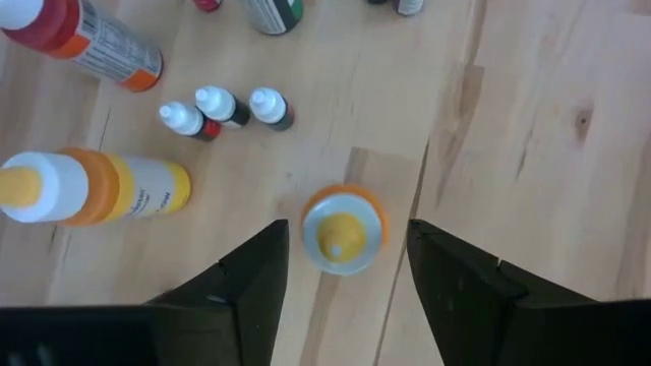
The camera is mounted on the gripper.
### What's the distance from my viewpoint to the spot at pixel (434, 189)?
199mm

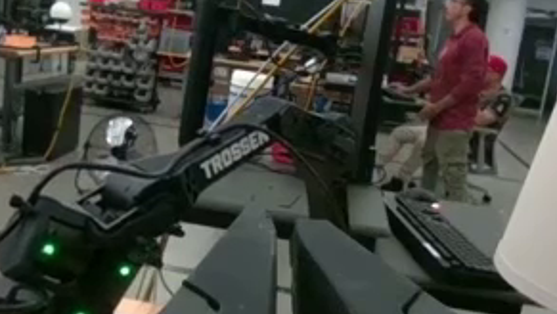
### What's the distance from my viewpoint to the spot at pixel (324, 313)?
81mm

